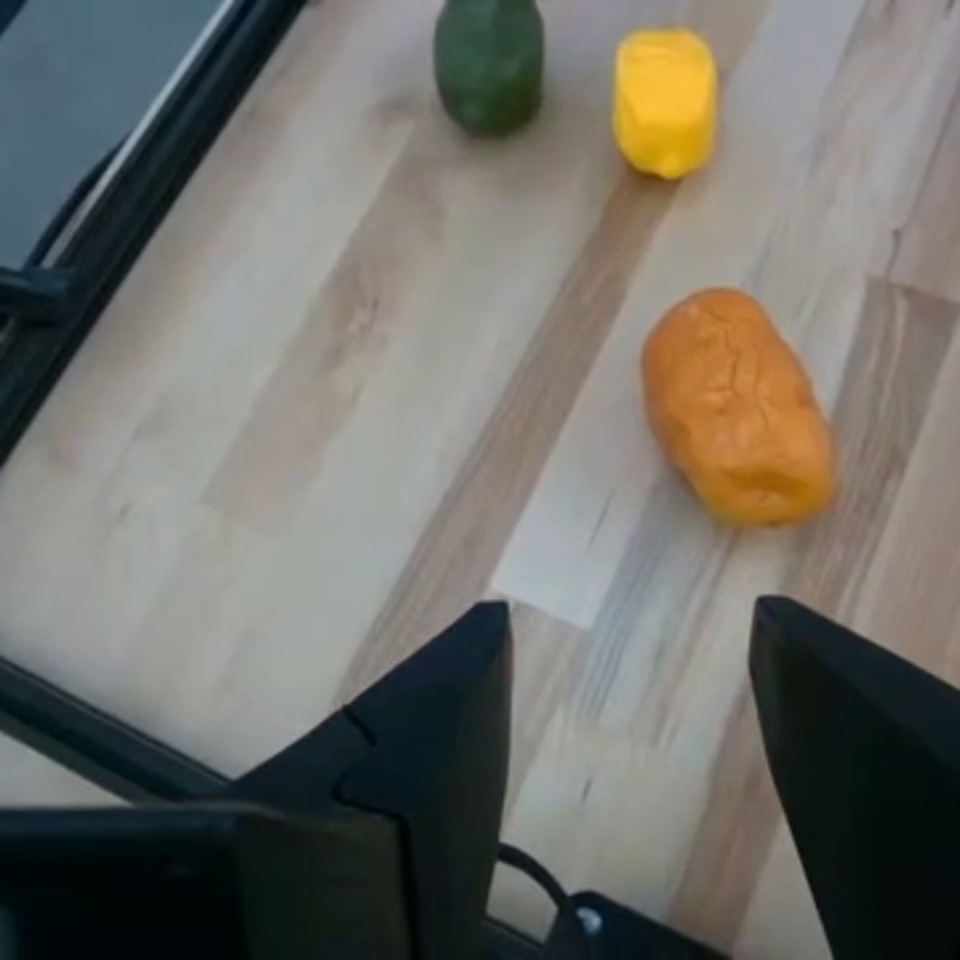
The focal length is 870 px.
### Starting from the orange toy fruit seen at [740, 428], which way in the image do you go to reach the yellow fruit seen at [662, 70]: up or down?
Up

### Does the orange toy fruit seen at [740, 428] have a width larger than 9 cm? Return a boolean.
False

